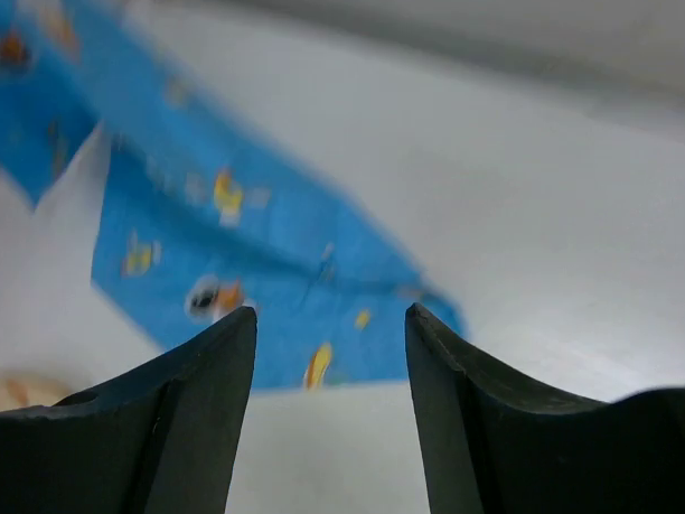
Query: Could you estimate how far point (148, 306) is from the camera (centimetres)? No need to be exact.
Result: 39 cm
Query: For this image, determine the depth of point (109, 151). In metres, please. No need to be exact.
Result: 0.46 m
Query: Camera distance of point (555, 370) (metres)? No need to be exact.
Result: 0.29 m
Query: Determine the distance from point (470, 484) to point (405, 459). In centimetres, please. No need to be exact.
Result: 25 cm
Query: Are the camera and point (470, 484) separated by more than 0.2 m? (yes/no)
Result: No
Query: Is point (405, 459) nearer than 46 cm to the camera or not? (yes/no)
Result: Yes
